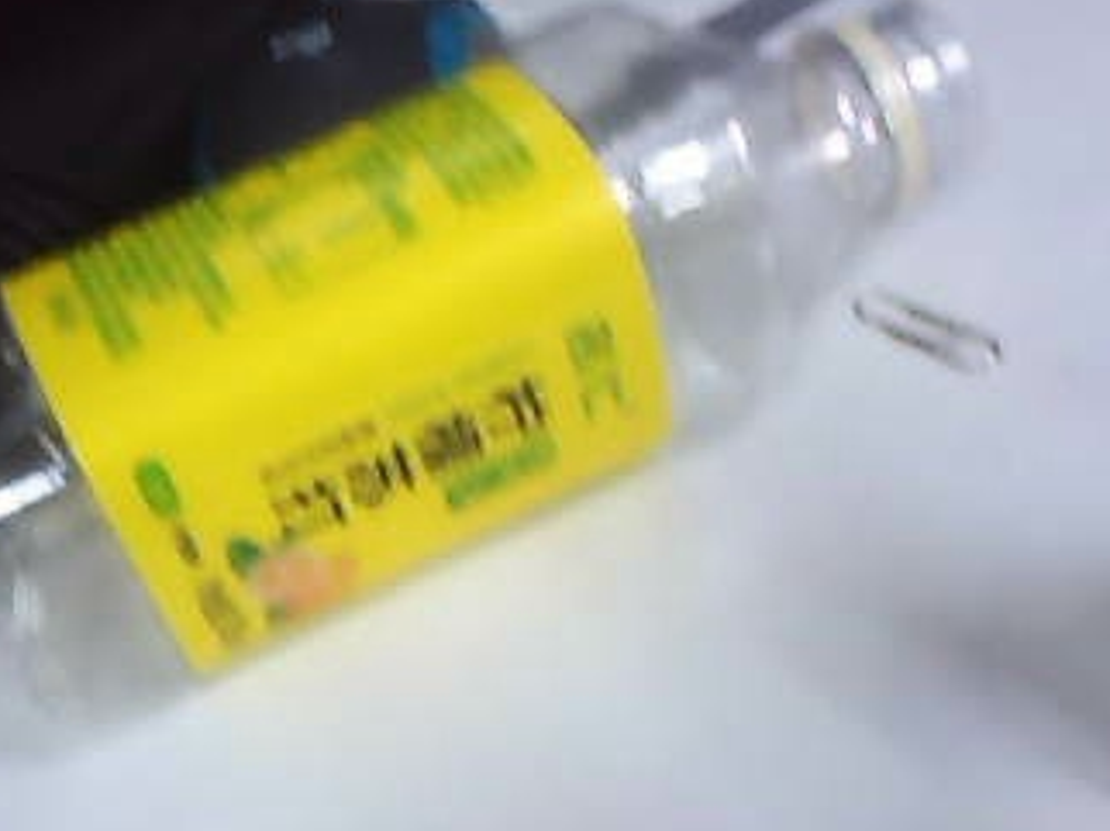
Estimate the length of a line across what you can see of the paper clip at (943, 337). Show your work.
Real span ~ 2.8 cm
Opposite edges: (857, 297), (1000, 364)
Span in pixels = sqrt((1000 - 857)**2 + (364 - 297)**2) = 158 px
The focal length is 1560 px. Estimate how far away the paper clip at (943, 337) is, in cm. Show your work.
Distance from the camera = focal length * real span / span in pixels = 1560 * 2.8 / 158 = 27.6 cm
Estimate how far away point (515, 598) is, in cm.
24.5
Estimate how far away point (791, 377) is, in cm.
26.4
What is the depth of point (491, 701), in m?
0.232
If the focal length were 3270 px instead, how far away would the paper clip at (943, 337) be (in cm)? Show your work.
Distance from the camera = focal length * real span / span in pixels = 3270 * 2.8 / 158 = 57.9 cm
